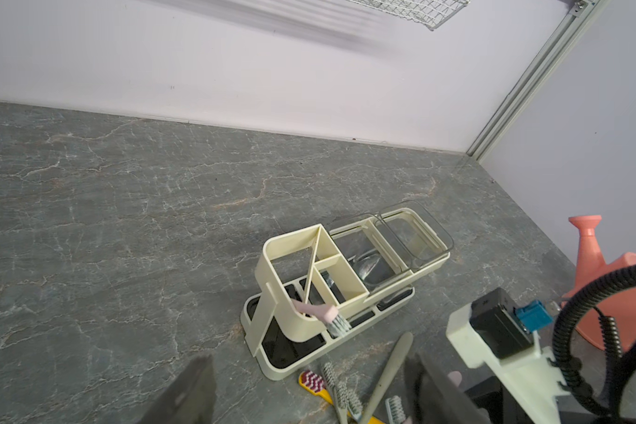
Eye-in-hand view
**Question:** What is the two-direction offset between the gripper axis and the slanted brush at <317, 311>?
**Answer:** Right by 1.0 cm, down by 9.2 cm.

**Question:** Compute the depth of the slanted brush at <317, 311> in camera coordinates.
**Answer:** 23.9 cm.

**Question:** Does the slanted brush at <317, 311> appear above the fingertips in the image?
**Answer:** Yes.

